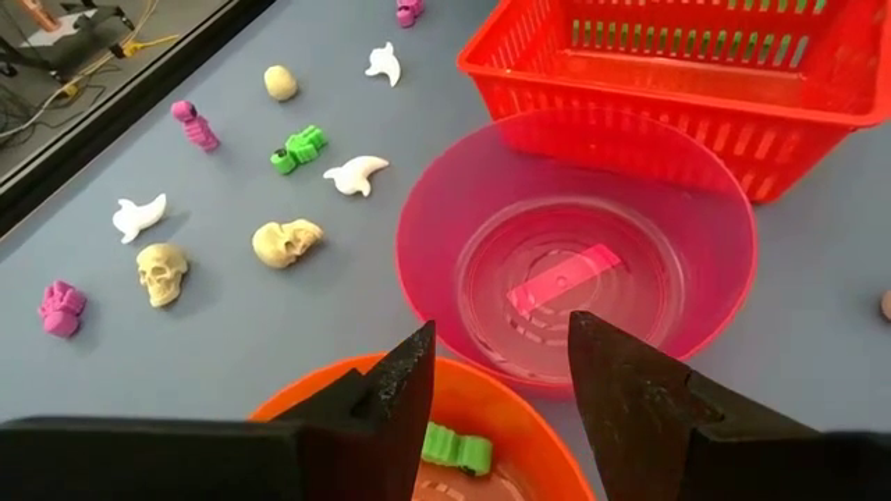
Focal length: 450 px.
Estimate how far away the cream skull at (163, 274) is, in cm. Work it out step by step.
Actual size ≈ 3.1 cm
Edge pixels: (159, 244), (168, 304)
Size in pixels = √((168 - 159)² + (304 - 244)²) = 61 px
Depth = focal length × actual size / size in pixels = 450 × 3.1 / 61 = 22.9 cm
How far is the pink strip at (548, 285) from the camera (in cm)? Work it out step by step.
Actual size ≈ 4.8 cm
Edge pixels: (514, 304), (610, 251)
Size in pixels = √((610 - 514)² + (304 - 251)²) = 110 px
Depth = focal length × actual size / size in pixels = 450 × 4.8 / 110 = 19.6 cm
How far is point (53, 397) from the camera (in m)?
0.218
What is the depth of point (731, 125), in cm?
15.9
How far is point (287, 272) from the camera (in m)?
0.230
